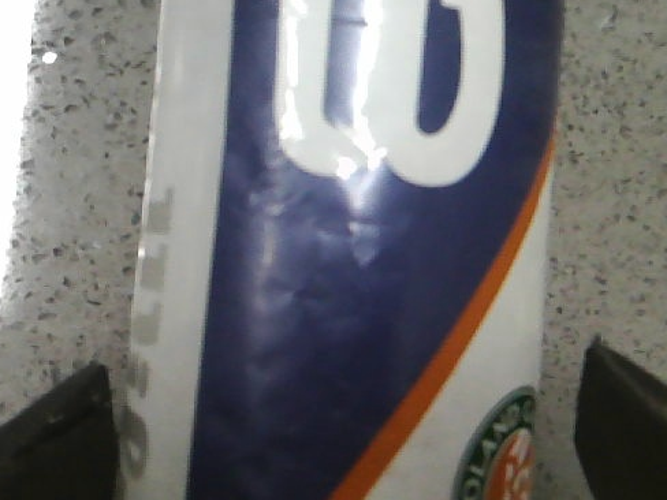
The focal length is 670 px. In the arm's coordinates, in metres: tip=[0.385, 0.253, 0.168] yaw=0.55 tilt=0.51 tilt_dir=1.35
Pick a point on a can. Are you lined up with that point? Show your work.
Can: at (334, 368)
Spot straight below the gripper: (351, 406)
Error right in the picture ≈ -0.016 m
Error up in the picture ≈ 0.014 m
Picture right, in the arm's axes = (cos(yaw), sin(yaw)) = (cos(0.55), sin(0.55)) = (0.853, 0.523)
Picture up, in the arm's axes = (-sin(yaw), cos(yaw)) = (-0.523, 0.853)
Move = error right × picture right + error up × picture up = -0.016 × (0.853, 0.523) + 0.014 × (-0.523, 0.853) = (-0.021, 0.004) m
Goal = tip + move = (0.385, 0.253) + (-0.021, 0.004) = (0.364, 0.257) m
Length of the move = √((-0.021)² + 0.004²) = 0.021 m
Lined up (within 0.02 m)? 0.021 ≥ 0.02, so no
